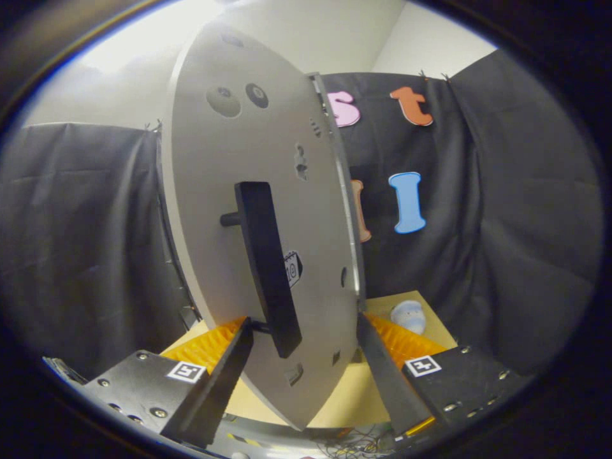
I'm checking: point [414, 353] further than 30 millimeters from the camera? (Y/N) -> Y
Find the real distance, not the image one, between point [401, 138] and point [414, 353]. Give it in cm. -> That's roughly 107.4 centimeters.
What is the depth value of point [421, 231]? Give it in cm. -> That's 93.8 centimeters.
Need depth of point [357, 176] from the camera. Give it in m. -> Looks like 0.962 meters.
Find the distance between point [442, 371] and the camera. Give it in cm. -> Roughly 5.6 centimeters from the viewpoint.
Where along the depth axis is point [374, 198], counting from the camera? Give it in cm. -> 96.7 centimeters, roughly.
